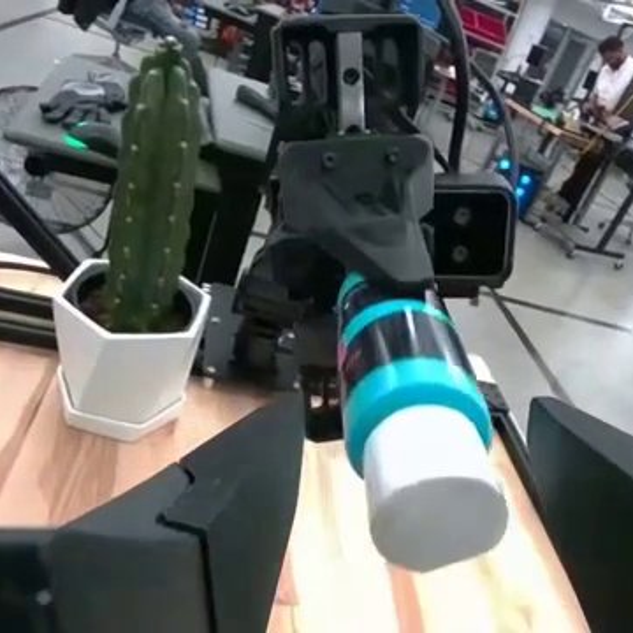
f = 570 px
left or right from the fingertips to the cactus: left
alignment offset from the gripper's centerline to the white cap: right 0.1 inches, then down 0.5 inches
forward reach from the gripper tips to the black-and-teal cylinder: 0.9 inches
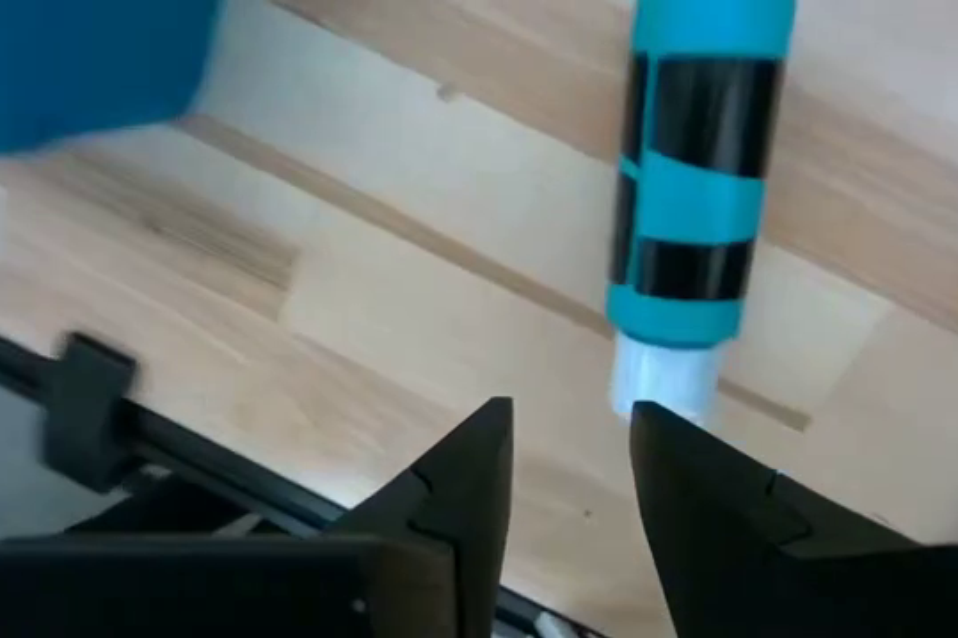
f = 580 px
left or right from the fingertips to the white cap: right
alignment offset from the gripper's centerline to the small teal bottle at [710, 43]: right 1.0 inches, then up 2.7 inches
forward reach from the gripper tips to the white cap: 1.2 inches
